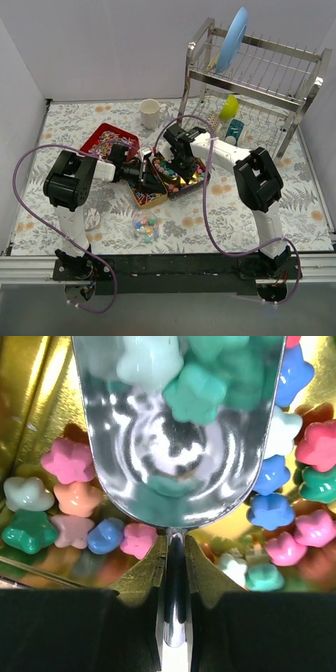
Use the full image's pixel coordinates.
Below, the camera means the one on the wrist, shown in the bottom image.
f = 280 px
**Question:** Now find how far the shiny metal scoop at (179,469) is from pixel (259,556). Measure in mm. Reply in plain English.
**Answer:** A string stretched from pixel (259,556) to the shiny metal scoop at (179,469) would measure 91 mm.

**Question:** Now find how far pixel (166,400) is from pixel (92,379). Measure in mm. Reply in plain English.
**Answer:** A string stretched from pixel (92,379) to pixel (166,400) would measure 24 mm.

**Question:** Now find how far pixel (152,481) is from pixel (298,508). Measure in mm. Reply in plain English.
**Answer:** A string stretched from pixel (298,508) to pixel (152,481) would measure 82 mm.

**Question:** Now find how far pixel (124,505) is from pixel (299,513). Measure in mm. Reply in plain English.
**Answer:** A string stretched from pixel (299,513) to pixel (124,505) would measure 94 mm.

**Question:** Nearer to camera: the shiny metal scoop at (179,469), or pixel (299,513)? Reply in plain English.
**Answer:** In the depth comparison of the shiny metal scoop at (179,469) and pixel (299,513), the closer one is the shiny metal scoop at (179,469).

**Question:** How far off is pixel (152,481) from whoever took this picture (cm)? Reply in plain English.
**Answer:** Seen from the camera, pixel (152,481) lies at a depth of 10.6 cm.

